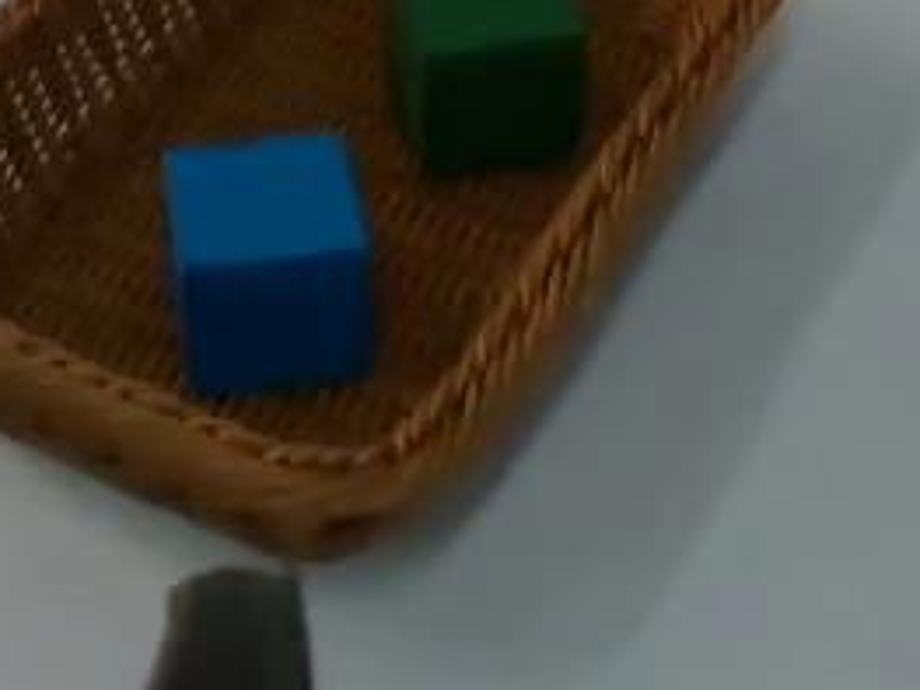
1. which direction does the blue cube at (264, 218) need to be dragged to reach the green cube at (487, 29), right or left?
right
2. Does the blue cube at (264, 218) measure wider than 10 cm?
no
3. Which way, up or down in the image, would the blue cube at (264, 218) have to slide to end up at the green cube at (487, 29)?
up
